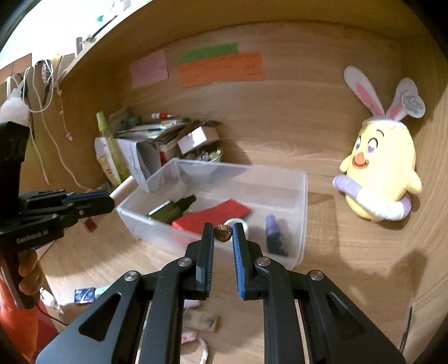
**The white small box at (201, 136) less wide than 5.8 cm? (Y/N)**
Y

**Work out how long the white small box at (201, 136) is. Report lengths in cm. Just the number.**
9.4

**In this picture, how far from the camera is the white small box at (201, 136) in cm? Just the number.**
35.4

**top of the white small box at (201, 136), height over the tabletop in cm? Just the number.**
11.7

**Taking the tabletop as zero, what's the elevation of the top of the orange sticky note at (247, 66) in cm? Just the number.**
26.5

